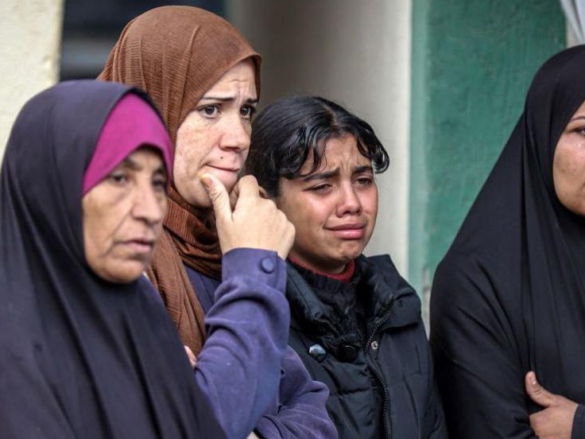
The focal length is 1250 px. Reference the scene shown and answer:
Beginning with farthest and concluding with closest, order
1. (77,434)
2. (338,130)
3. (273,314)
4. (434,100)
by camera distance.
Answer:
(434,100) > (338,130) > (273,314) > (77,434)

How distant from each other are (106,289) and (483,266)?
1.62 metres

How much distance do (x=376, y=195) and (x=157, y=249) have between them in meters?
0.91

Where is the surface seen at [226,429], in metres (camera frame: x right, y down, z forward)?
(-0.12, 0.39, 2.33)

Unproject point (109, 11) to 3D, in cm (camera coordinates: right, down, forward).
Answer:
(-93, -105, 635)

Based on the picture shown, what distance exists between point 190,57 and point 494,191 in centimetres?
131

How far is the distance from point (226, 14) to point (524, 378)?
3.27m

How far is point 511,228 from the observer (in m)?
3.63

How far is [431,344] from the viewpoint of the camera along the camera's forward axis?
3602 mm

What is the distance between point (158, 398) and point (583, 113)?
191 centimetres

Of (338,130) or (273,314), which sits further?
(338,130)

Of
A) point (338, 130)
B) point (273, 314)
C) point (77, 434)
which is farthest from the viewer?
point (338, 130)

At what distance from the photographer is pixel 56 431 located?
204 cm

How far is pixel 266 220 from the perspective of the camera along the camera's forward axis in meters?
2.69

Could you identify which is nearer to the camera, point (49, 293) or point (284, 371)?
point (49, 293)

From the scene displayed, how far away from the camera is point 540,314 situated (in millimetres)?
3537

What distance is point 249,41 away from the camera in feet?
18.9

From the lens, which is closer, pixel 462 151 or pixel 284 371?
pixel 284 371

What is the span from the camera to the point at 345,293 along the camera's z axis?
329 centimetres

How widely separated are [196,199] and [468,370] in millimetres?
1043

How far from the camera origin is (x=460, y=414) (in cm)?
341

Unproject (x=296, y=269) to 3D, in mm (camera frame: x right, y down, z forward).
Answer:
(9, 130, 3274)

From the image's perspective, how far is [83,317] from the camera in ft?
6.99
